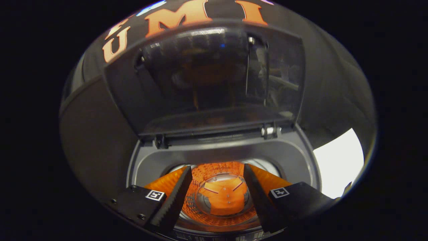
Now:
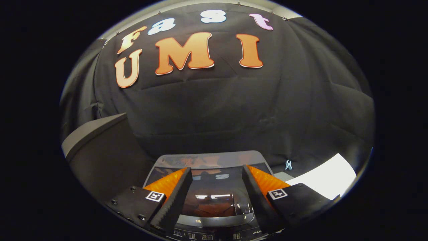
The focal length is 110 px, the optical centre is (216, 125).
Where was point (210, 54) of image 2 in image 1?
[208, 13]
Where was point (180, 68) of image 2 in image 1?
[172, 28]
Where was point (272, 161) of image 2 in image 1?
hidden
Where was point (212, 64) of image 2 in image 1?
[211, 20]
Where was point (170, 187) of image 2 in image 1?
on the gripper
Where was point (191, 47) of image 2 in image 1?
[185, 10]
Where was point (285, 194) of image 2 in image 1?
on the gripper
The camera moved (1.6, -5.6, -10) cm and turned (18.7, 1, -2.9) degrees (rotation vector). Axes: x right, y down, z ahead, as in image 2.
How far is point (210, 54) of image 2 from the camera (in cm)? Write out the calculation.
Match in image 1: (208, 13)
Lens distortion: too large to triangulate
Estimated depth ≈ 52.5 cm
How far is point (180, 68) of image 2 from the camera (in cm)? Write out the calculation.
Match in image 1: (172, 28)
Lens distortion: too large to triangulate
Estimated depth ≈ 55.1 cm
